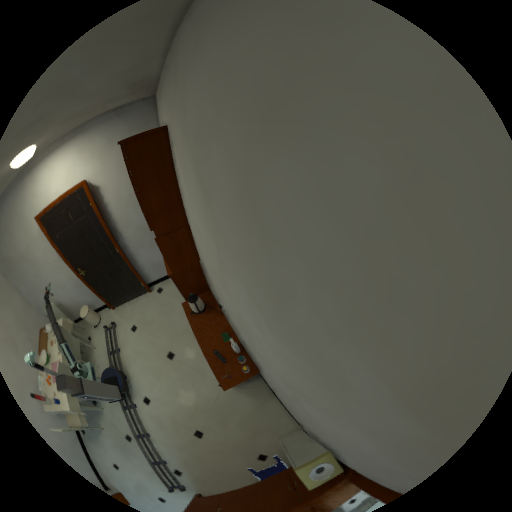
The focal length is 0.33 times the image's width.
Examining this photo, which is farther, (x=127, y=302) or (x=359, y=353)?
(x=127, y=302)

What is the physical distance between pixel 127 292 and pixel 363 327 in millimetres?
3035

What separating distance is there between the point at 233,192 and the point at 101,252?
2.328 metres

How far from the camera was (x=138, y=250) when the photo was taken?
200.5cm

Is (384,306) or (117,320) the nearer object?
(384,306)

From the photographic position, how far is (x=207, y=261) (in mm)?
1120

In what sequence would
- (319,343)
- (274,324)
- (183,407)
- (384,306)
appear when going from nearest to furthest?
(384,306) → (319,343) → (274,324) → (183,407)

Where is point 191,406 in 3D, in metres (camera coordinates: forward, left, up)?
(1.361, 0.778, -1.816)

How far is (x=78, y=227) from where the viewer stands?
1165mm

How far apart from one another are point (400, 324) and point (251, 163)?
24.8 cm

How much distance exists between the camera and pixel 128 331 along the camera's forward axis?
6.331 ft

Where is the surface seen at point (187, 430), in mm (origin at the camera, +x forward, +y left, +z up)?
(1116, 817, -2082)

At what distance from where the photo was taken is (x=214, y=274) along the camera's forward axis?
105.7cm

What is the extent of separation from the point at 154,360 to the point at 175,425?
94.7 centimetres

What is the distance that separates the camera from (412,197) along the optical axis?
6.7 cm

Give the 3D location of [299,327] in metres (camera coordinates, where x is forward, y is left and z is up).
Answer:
(0.278, -0.078, -0.128)

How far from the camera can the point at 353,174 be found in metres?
0.098

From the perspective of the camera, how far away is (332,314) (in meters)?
0.183

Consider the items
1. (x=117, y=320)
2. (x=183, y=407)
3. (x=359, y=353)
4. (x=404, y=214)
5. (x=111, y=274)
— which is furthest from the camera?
(x=117, y=320)

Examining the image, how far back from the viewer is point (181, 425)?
115.1cm

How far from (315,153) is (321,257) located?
10.2cm

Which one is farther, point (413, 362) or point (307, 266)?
point (307, 266)

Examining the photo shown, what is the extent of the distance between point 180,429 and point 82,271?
2.420 metres
